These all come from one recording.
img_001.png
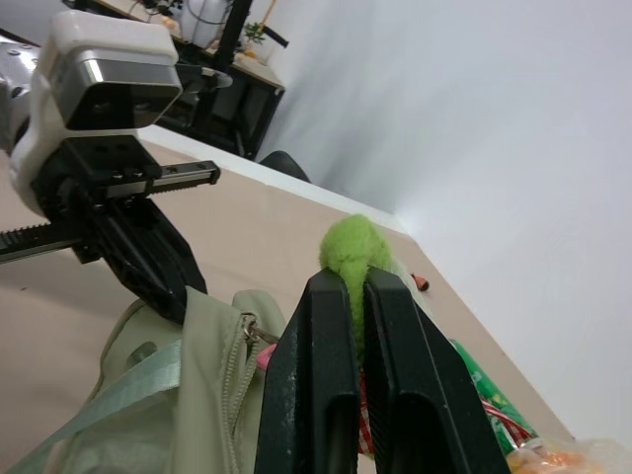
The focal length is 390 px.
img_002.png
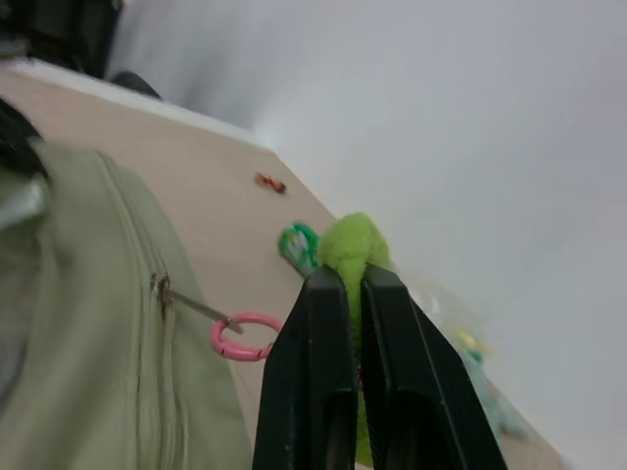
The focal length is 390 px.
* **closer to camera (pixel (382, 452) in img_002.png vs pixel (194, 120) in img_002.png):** pixel (382, 452) in img_002.png
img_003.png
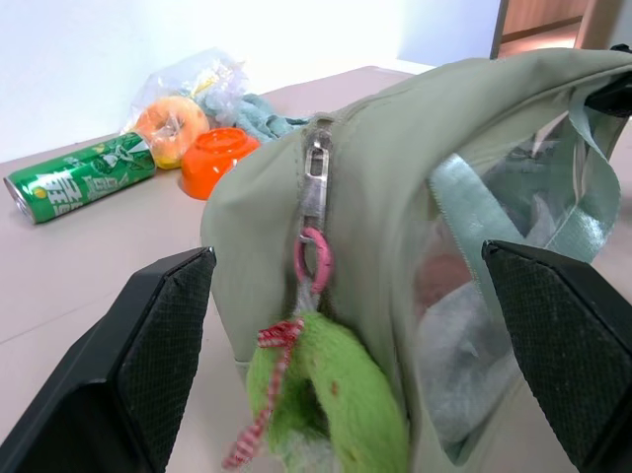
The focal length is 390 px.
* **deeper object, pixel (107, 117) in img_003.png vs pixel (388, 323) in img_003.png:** pixel (107, 117) in img_003.png
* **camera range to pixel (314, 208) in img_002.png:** 78cm
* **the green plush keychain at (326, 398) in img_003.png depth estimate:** 11cm
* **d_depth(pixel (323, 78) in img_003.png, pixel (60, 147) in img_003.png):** 25cm
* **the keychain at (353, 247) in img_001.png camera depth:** 9cm
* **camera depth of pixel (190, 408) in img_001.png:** 13cm
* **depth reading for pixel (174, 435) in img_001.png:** 12cm
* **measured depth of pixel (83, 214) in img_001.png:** 18cm
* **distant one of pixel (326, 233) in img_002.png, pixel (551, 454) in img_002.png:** pixel (551, 454) in img_002.png
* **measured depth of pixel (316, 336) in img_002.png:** 7cm
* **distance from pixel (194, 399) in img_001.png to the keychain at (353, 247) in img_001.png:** 8cm
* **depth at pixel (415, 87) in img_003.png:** 14cm
